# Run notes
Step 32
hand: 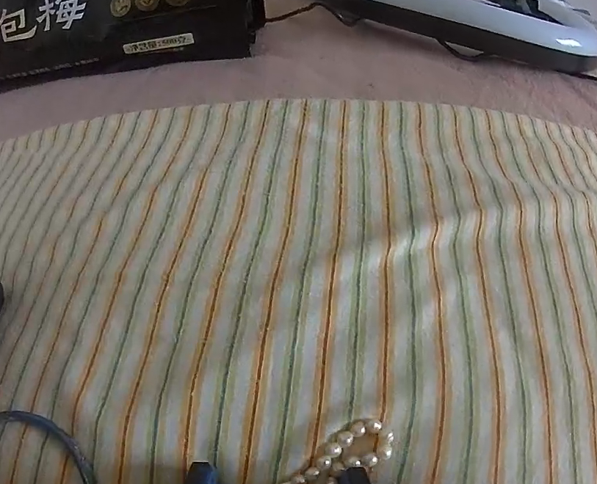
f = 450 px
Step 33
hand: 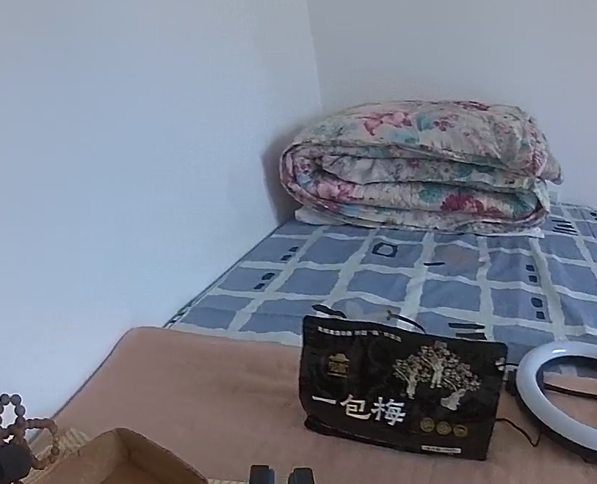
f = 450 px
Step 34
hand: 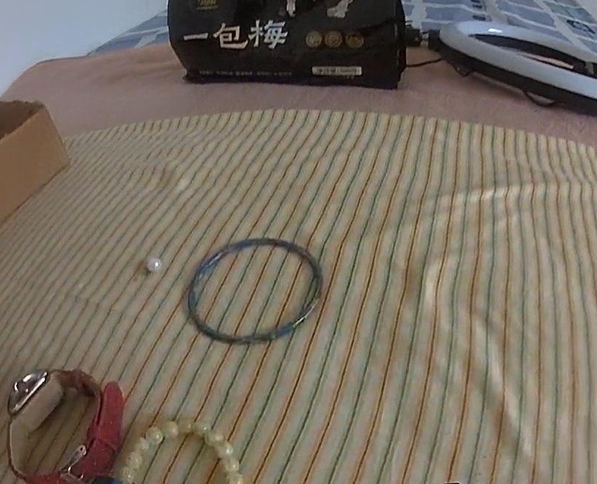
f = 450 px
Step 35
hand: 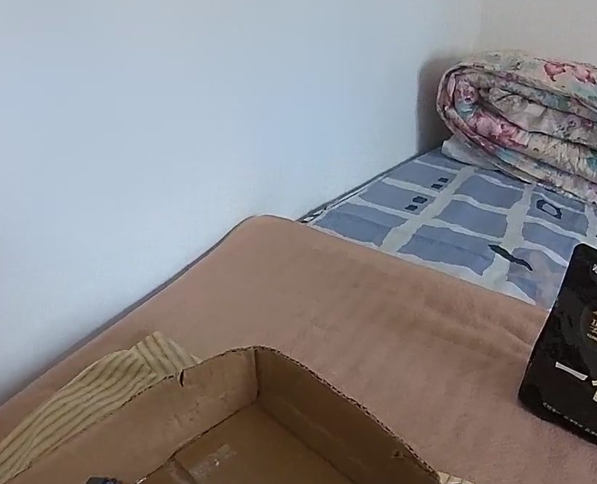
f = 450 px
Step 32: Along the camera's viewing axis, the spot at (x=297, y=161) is 19.0 centimeters out.
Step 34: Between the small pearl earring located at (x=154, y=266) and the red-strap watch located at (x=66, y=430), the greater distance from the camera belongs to the small pearl earring.
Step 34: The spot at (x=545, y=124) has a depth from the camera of 35.6 centimeters.
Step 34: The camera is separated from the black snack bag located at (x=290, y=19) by 40.5 centimeters.
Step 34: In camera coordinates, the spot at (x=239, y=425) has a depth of 17.8 centimeters.
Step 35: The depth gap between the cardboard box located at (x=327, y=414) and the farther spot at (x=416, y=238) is 36.9 centimeters.
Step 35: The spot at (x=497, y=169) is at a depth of 99.7 centimeters.
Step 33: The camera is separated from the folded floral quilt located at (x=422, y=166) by 113.2 centimeters.
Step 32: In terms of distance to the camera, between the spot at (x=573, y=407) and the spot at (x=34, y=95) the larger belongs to the spot at (x=34, y=95).
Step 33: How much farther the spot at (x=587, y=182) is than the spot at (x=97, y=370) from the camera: 66.0 centimeters.
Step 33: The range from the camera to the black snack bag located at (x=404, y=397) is 47.1 centimeters.
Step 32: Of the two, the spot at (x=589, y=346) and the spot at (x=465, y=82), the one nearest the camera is the spot at (x=589, y=346).
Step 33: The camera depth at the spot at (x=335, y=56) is 153.9 centimeters.
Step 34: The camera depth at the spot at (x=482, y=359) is 18.9 centimeters.
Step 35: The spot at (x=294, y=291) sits 48.2 centimeters from the camera.
